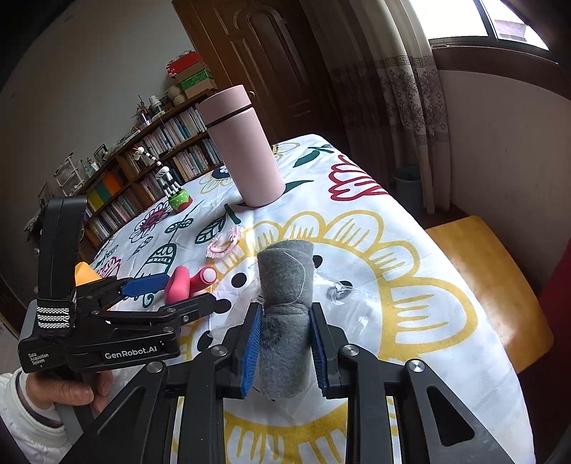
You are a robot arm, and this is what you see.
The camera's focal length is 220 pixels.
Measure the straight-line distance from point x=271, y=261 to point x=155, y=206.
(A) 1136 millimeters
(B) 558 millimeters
(B)
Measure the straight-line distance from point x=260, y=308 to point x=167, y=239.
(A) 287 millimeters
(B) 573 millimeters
(A)
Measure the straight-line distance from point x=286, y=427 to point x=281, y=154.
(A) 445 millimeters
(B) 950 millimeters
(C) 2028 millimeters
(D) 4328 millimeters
(A)
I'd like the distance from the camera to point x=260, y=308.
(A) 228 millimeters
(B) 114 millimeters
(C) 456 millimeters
(B)
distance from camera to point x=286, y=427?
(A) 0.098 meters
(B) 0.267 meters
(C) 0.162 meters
(A)
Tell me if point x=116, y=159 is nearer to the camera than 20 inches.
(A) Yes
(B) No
(B)
